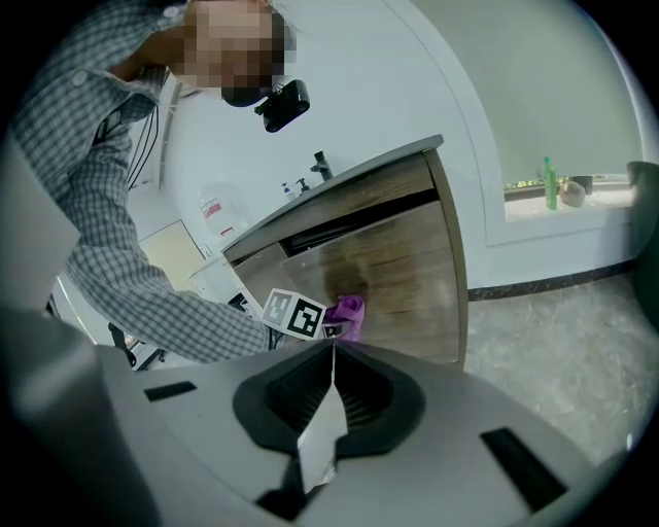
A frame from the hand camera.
closest to cam between point (300, 222) and the cabinet @ (396, 262)?
the cabinet @ (396, 262)

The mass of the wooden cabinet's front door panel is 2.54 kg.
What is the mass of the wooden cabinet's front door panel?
2.54 kg

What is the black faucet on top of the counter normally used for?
It is normally used for dispensing water into a sink.

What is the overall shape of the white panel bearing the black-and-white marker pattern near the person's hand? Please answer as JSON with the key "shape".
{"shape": "square"}

Estimate depth: point (476, 254). Report lengths in inches.
about 23.0 inches

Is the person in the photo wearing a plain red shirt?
No, they are not.

